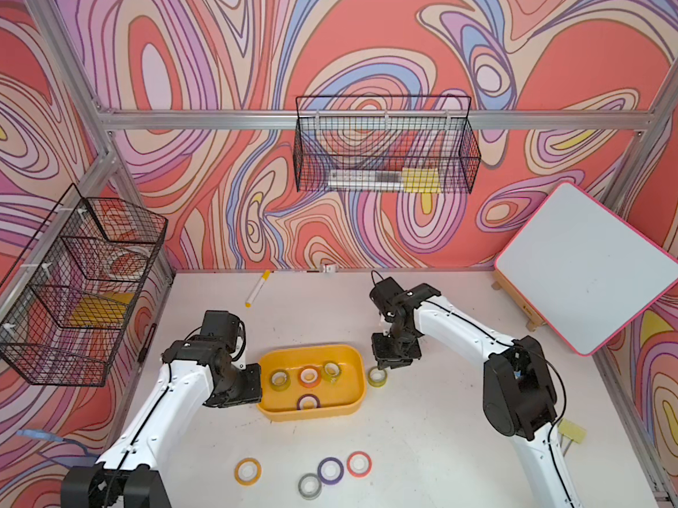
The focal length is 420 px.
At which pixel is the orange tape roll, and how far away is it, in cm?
(248, 471), 86.8 cm
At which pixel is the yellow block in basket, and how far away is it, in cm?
(94, 311), 73.0 cm
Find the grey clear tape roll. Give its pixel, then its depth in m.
(309, 485), 0.845 m
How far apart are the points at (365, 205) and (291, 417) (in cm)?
56.6
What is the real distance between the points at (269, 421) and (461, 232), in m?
0.708
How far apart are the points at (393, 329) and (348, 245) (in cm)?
43.1
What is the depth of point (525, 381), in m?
0.632
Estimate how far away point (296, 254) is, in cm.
122.5
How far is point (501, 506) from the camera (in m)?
0.827
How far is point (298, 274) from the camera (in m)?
1.229
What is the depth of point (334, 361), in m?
1.012
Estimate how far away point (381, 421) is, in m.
0.939
